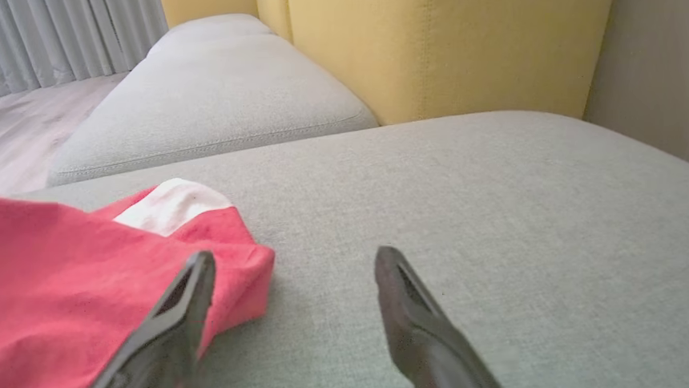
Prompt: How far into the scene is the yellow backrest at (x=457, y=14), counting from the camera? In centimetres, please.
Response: Roughly 56.9 cm.

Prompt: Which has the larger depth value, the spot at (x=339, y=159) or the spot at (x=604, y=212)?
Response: The spot at (x=339, y=159).

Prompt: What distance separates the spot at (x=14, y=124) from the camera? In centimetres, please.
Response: Roughly 219.0 cm.

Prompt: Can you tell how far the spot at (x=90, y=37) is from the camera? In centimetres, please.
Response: Roughly 316.6 cm.

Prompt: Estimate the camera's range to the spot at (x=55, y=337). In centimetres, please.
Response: Roughly 14.7 cm.

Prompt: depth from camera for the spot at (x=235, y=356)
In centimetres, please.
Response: Roughly 18.9 cm.

